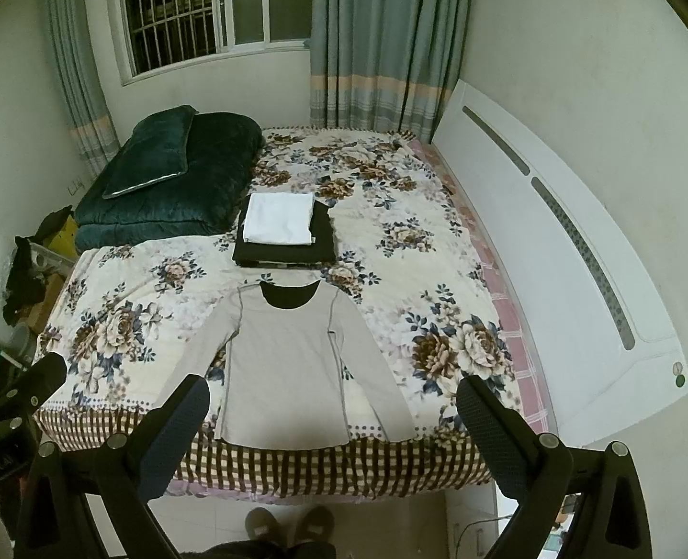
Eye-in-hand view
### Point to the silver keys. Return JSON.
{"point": null}

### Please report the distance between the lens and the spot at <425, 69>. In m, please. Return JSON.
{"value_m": 1.432}

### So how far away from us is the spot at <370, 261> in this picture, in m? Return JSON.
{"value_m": 1.071}

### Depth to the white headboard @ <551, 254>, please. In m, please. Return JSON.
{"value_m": 1.065}

